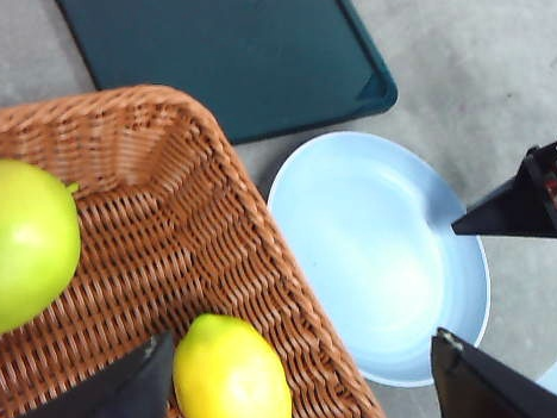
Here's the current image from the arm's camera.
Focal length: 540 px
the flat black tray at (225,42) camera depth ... 45 centimetres.
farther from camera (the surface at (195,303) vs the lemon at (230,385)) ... The surface at (195,303).
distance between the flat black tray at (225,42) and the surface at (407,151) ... 18 centimetres.
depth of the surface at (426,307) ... 42 centimetres.
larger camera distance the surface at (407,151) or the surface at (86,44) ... The surface at (407,151).
